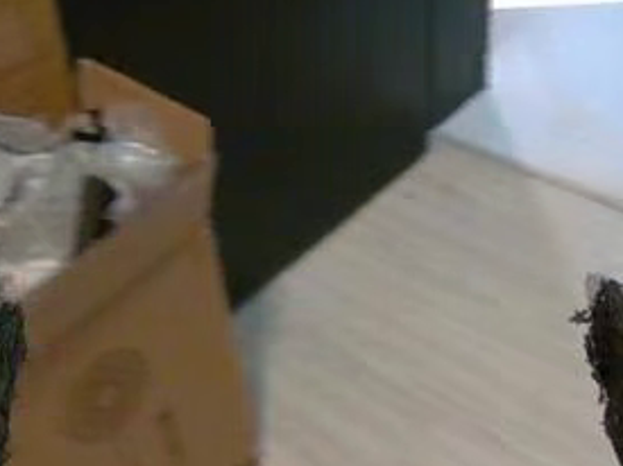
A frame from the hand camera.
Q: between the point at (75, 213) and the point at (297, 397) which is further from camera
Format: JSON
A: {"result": "point at (297, 397)"}
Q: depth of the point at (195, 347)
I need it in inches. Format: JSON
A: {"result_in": 30.2}
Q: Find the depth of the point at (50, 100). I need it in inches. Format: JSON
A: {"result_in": 29.8}
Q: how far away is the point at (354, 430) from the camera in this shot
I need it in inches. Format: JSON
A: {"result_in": 38.0}
